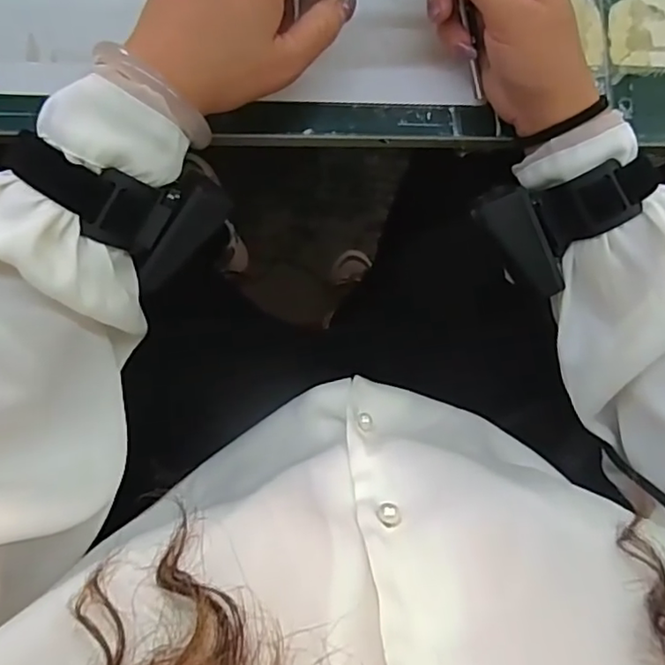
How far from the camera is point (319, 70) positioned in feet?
1.115

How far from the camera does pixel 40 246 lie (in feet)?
0.833

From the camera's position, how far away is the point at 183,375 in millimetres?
495

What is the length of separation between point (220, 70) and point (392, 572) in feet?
0.771

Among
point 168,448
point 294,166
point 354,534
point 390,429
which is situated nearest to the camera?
point 354,534

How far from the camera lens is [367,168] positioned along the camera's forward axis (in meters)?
1.060

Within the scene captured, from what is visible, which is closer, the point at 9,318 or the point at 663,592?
the point at 663,592

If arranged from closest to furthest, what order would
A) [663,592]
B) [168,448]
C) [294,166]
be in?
[663,592] → [168,448] → [294,166]

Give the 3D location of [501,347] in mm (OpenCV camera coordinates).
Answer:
(130, 9, 443)

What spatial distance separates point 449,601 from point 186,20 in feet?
0.900

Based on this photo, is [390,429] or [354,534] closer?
[354,534]

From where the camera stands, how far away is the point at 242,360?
1.757 feet

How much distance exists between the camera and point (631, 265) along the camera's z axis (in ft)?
1.026

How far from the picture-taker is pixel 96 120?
0.838 ft

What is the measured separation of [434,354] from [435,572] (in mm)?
237

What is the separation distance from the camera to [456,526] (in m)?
0.248

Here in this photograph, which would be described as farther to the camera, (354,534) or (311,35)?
(311,35)

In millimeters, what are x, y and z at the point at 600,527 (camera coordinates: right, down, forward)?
(104, 73, 234)

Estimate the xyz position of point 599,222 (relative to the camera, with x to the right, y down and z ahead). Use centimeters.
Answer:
(15.0, -6.2, 31.1)

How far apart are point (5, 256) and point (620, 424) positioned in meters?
0.344

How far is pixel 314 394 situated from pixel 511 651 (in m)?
0.176

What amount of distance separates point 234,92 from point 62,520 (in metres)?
0.222

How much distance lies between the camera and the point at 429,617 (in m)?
0.221
